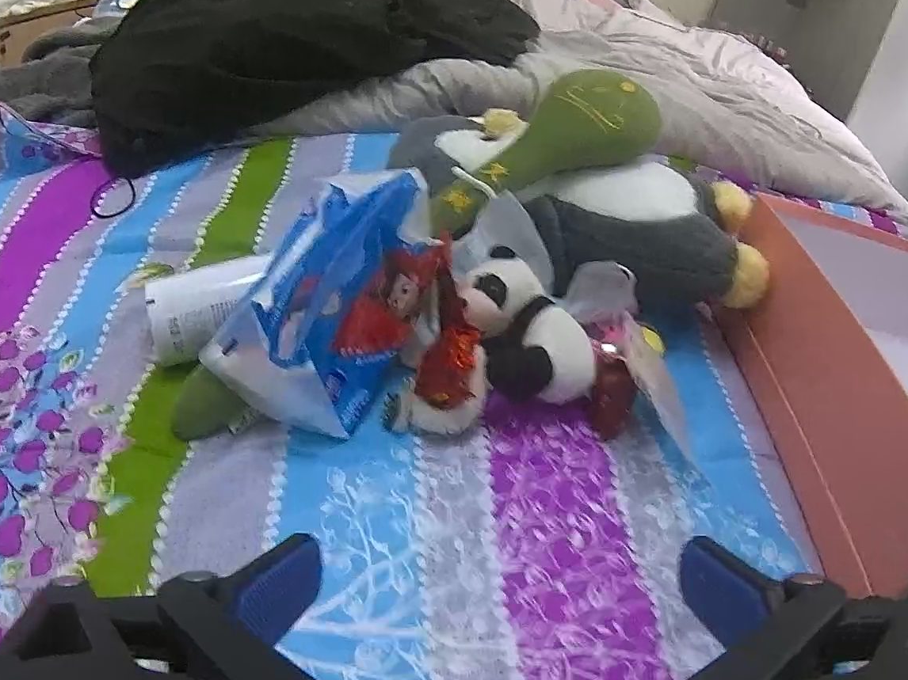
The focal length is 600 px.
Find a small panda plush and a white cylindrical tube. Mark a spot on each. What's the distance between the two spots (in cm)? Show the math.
Small panda plush: at (540, 351), depth ~ 35.3 cm
White cylindrical tube: at (188, 305), depth ~ 33.3 cm
Difference in the image plane ~ 22.3 cm
Depth difference = 35.3 - 33.3 = 2.0 cm
Distance = sqrt(difference in the image plane**2 + depth difference**2) = sqrt(22.3**2 + 2.0**2) = 22.4 cm
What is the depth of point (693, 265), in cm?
41.5
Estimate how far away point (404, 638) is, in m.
0.27
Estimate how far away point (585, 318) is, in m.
0.45
